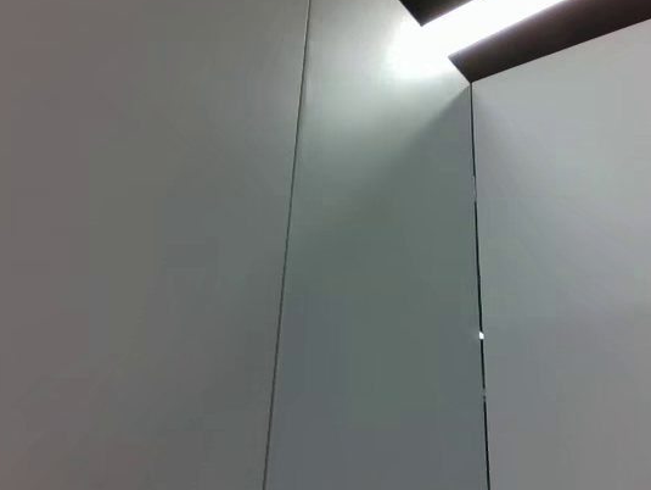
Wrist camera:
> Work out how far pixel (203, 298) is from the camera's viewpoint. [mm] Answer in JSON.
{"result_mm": 586}
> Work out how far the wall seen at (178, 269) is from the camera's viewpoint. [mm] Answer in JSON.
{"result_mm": 571}
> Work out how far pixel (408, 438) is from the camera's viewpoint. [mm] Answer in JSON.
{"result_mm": 775}
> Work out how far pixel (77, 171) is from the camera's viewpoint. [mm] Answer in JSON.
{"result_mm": 520}
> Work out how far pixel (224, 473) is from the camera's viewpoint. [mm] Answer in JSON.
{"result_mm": 556}
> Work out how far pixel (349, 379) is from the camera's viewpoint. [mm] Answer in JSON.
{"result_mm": 718}
